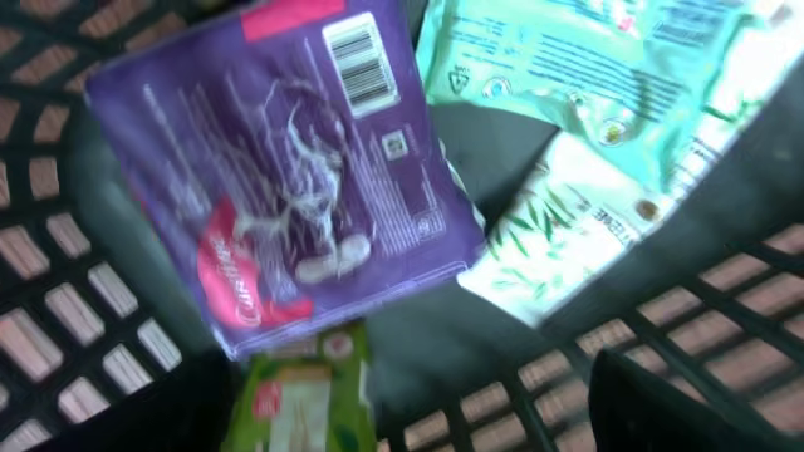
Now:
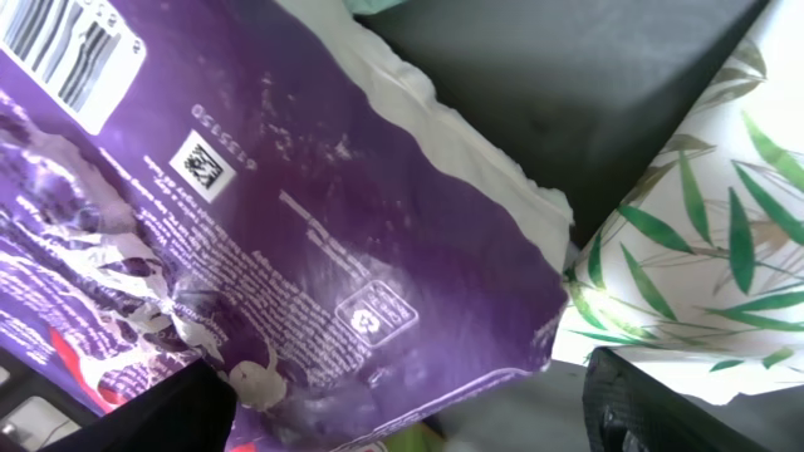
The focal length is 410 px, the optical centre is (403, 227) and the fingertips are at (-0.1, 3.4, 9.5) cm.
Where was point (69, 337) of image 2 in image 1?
[238, 201]
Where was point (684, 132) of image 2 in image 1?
[526, 187]
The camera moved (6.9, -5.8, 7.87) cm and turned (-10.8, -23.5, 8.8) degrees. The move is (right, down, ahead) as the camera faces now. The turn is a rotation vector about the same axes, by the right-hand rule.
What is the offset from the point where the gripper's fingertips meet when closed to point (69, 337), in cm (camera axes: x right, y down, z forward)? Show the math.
Match in image 1: (238, 201)
Lens distortion: small
With the camera's turn undone = (238, 201) rotated by (10.8, 23.5, -8.8) degrees = (405, 138)
Shift in x = 405 − 69 = 336 px
Pixels from centre = 405 − 403 = 2 px
Depth = (focal length × move right − pixels from centre × move ahead) / shift = (410 × 6.9 − 2 × 7.87) / 336 = (2829 − 15.74) / 336 = 2813.26 / 336 = 8.4 cm
Right of the camera = (x − centre x) × depth / focal length = (69 − 403) × 8.4 / 410 = -6.8 cm
Down from the camera = (y − centre y) × depth / focal length = (337 − 227) × 8.4 / 410 = 2.3 cm
From the fingertips = (right, down, depth) − fingertips = (-6.8, 2.3, 8.4) − (-0.1, 3.4, 9.5) = (-6.7, -1.1, -1.1) cm
Between the fingers? no
